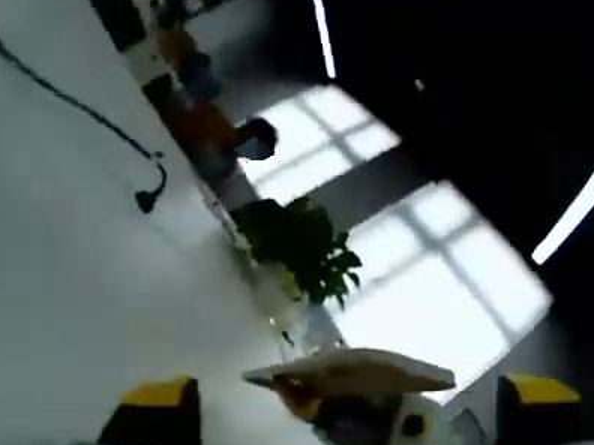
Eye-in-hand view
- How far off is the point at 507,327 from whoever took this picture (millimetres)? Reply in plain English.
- The distance between the lens and the point at 507,327 is 2116 mm.
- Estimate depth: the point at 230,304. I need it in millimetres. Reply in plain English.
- The point at 230,304 lies at roughly 626 mm from the camera.
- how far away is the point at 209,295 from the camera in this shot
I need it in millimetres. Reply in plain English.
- The z-distance from the camera to the point at 209,295 is 524 mm.
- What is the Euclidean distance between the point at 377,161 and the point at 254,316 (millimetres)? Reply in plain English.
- A string stretched from the point at 377,161 to the point at 254,316 would measure 2912 mm.
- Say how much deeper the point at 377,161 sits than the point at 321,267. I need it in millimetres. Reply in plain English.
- From the viewpoint, the point at 377,161 is farther than the point at 321,267 by approximately 2316 mm.
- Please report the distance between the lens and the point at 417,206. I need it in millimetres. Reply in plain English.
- The range from the camera to the point at 417,206 is 2939 mm.
